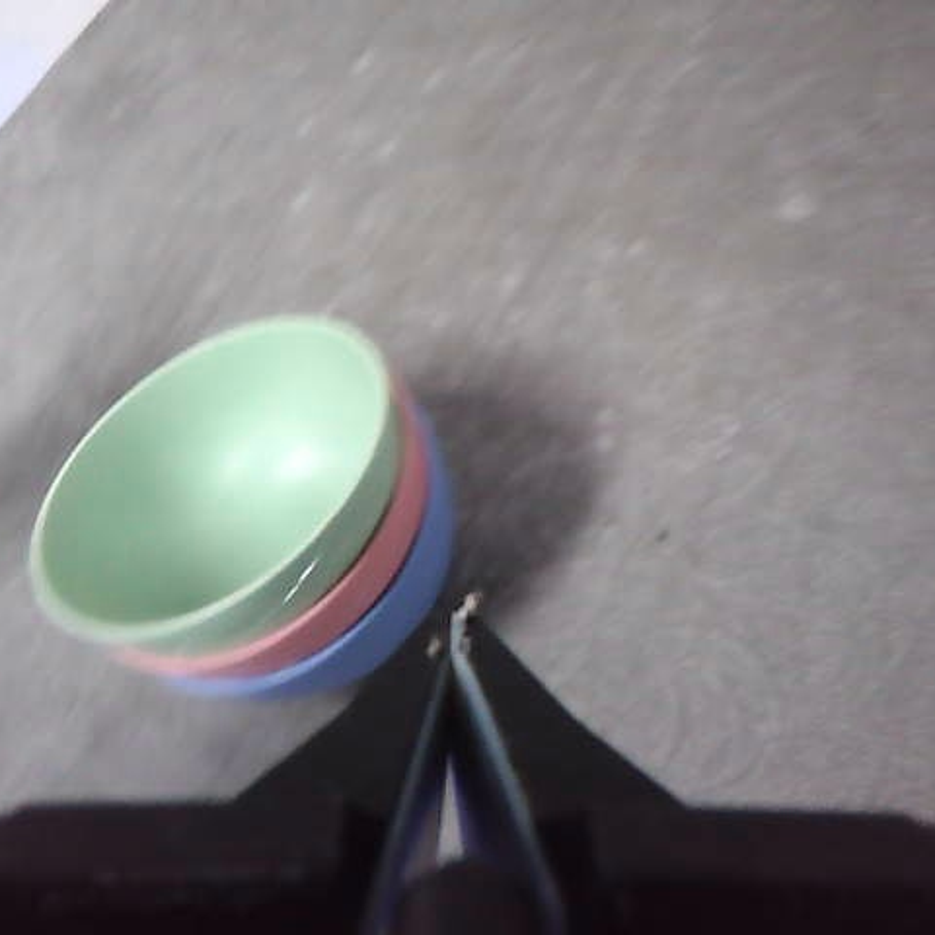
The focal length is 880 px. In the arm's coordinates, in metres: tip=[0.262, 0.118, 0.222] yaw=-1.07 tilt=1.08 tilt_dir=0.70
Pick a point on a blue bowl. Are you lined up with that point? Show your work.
Blue bowl: pixel (404, 604)
Going straight down, the gripper lands at: (664, 921)
Offset right in the picture ≈ -0.071 m
Offset up in the picture ≈ 0.097 m
Picture right, in the arm's axes = (cos(yaw), sin(yaw)) = (cos(-1.07), sin(-1.07)) = (0.480, -0.877)
Picture up, in the arm's axes = (-sin(yaw), cos(yaw)) = (0.877, 0.480)
Move = offset right × picture right + offset up × picture up = -0.071 × (0.480, -0.877) + 0.097 × (0.877, 0.480) = (0.051, 0.109) m
Goal = tip + move = (0.262, 0.118) + (0.051, 0.109) = (0.313, 0.227) m
Length of the move = √(0.051² + 0.109²) = 0.120 m
Lined up (within 0.02 m)? 0.120 ≥ 0.02, so no
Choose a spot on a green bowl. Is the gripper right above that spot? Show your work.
Green bowl: pixel (217, 501)
Going straight down, the gripper lands at: (664, 921)
Offset right in the picture ≈ -0.170 m
Offset up in the picture ≈ 0.174 m
Picture right, in the arm's axes = (cos(yaw), sin(yaw)) = (cos(-1.07), sin(-1.07)) = (0.480, -0.877)
Picture up, in the arm's axes = (-sin(yaw), cos(yaw)) = (0.877, 0.480)
Move = offset right × picture right + offset up × picture up = -0.170 × (0.480, -0.877) + 0.174 × (0.877, 0.480) = (0.071, 0.233) m
Goal = tip + move = (0.262, 0.118) + (0.071, 0.233) = (0.333, 0.351) m
Length of the move = √(0.071² + 0.233²) = 0.244 m
Lined up (within 0.02 m)? 0.244 ≥ 0.02, so no
